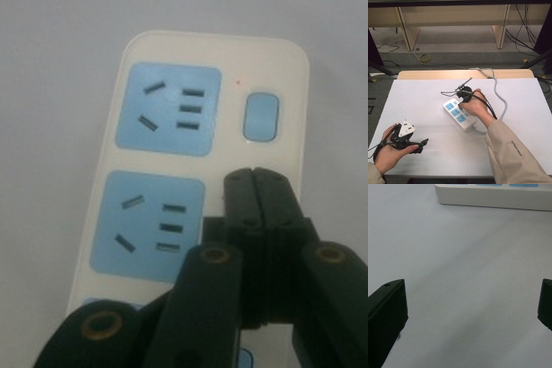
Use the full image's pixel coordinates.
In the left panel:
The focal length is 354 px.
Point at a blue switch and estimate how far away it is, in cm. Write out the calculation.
Location: (260, 117)
Endpoints: (245, 117), (277, 117)
Size in pixels = 277 - 245 = 32 px
Physical size ~ 1.1 cm
Distance from the camera = focal length * physical size / size in pixels = 354 * 1.1 / 32 = 12.2 cm
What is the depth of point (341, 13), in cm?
16.4
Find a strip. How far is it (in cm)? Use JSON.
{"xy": [162, 142], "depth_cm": 12.3}
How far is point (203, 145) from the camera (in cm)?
12.2
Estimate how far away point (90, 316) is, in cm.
5.8
